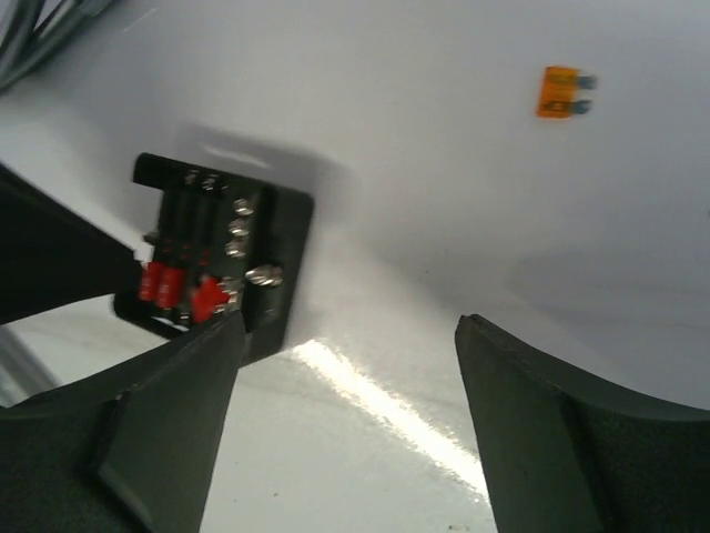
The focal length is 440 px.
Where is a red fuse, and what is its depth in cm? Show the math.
Position in the image: (153, 269)
Opposite edges: (145, 300), (155, 262)
Apparent size = sqrt((155 - 145)^2 + (300 - 262)^2) = 39 px
True size: about 2.0 cm
Distance = focal length * true size / apparent size = 440 * 2.0 / 39 = 22.6 cm
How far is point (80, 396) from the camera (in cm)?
7.6
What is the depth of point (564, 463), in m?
0.070
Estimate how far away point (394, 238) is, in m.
0.200
